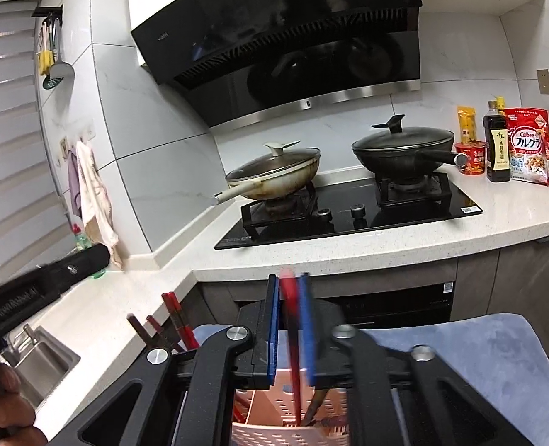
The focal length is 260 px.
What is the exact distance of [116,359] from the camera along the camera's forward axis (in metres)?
0.389

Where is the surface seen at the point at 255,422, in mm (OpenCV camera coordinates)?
(-25, 220, 220)

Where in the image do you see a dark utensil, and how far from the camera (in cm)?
(313, 409), 14.4 cm

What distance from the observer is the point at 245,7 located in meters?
0.532

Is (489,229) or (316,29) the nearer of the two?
(489,229)

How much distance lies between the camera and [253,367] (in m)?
0.065

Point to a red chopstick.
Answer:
(293, 356)

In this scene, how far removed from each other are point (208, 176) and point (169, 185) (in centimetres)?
25.6

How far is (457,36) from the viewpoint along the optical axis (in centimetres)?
62.5

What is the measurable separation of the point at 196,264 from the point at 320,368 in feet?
2.220

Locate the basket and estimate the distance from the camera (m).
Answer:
(287, 439), 0.181 m

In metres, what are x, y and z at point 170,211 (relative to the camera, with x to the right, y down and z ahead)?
(-0.352, -0.039, 0.817)

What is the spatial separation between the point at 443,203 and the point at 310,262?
40.0 centimetres

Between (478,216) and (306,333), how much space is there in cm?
63.4

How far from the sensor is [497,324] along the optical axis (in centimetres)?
28.1

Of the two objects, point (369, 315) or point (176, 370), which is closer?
point (176, 370)

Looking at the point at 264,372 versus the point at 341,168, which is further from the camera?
the point at 341,168

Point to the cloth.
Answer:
[494, 356]

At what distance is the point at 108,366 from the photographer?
1.209 ft

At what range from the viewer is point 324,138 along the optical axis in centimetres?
99.6

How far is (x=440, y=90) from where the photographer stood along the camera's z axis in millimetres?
762
